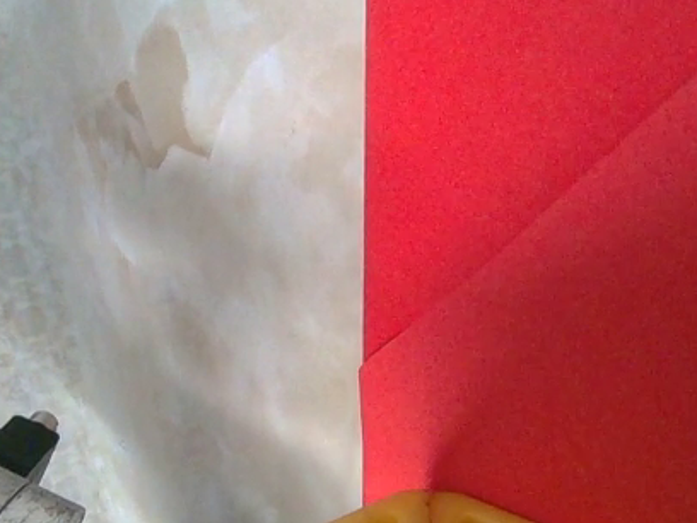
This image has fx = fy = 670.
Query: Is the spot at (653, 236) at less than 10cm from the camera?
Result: yes
